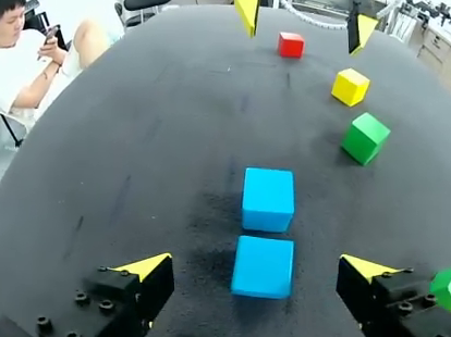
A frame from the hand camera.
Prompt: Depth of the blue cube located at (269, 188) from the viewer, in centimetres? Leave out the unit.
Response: 13.8

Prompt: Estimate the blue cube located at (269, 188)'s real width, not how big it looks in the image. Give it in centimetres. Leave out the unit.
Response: 2.9

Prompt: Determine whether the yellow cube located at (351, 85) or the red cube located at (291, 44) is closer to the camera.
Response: yellow cube

